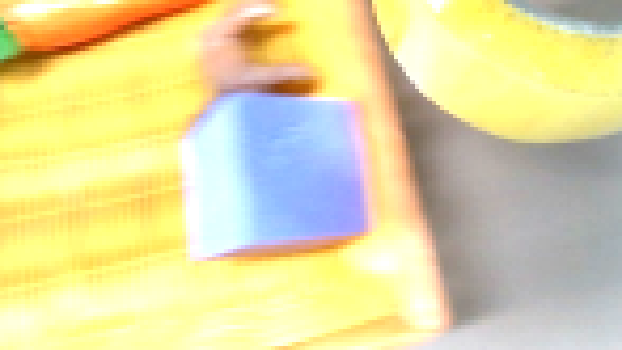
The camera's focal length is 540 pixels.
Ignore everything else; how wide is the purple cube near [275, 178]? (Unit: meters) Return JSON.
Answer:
{"estimate_m": 0.085}
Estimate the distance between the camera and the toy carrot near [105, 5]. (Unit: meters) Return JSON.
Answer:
{"estimate_m": 0.327}
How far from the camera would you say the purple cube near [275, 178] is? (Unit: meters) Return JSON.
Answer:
{"estimate_m": 0.220}
